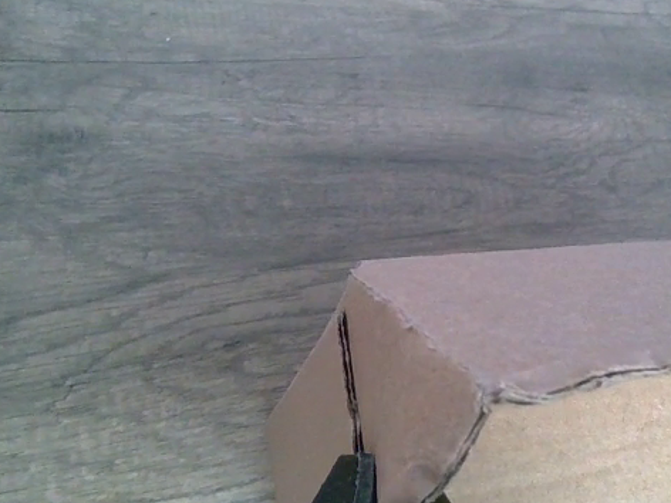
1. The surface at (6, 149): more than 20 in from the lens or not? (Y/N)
N
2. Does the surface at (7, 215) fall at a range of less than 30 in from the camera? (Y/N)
Y
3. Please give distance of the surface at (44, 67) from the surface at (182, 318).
About 6.5 in, straight-line.
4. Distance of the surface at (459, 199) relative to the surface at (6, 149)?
It's about 9.8 in.
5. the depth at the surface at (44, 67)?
Around 12.7 in.
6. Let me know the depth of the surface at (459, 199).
13.4 in or so.
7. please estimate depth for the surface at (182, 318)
Around 11.1 in.
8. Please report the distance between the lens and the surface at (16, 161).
The surface at (16, 161) sits about 11.7 in away.
